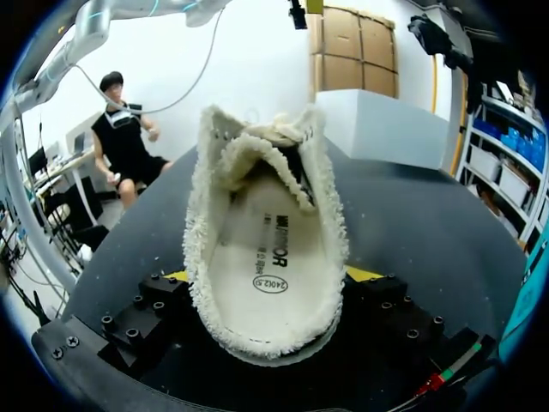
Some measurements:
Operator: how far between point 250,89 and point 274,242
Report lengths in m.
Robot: 1.493 m
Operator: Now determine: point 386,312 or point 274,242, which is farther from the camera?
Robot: point 274,242
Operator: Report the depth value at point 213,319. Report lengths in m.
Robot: 0.058 m
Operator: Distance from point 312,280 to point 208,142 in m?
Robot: 0.095 m
